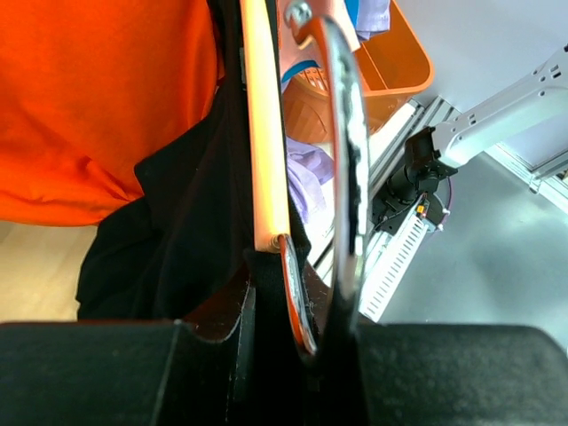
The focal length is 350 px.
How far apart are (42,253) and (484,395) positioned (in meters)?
0.569

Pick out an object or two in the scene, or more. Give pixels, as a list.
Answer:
- black cloth (178, 223)

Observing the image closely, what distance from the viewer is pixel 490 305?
0.632m

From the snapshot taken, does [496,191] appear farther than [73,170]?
Yes

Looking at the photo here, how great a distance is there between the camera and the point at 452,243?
0.667m

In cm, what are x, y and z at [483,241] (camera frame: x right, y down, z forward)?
(39.7, 5.1, 68.8)

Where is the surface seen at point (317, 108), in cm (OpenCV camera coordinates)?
(5.1, -17.2, 55.2)

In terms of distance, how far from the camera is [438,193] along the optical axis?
709mm

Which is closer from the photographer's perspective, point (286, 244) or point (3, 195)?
point (286, 244)

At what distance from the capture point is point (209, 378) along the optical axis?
5.0 cm

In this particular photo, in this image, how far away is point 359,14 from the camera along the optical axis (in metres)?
0.395

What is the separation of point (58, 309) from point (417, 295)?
552 mm

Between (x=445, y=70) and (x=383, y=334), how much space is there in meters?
0.897

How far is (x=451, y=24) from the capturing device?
0.701 meters

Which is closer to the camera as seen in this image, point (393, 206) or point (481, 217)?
point (393, 206)

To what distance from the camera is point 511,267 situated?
0.681 m

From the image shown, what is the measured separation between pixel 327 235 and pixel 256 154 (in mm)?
501

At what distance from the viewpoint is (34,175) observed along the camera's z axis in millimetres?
330
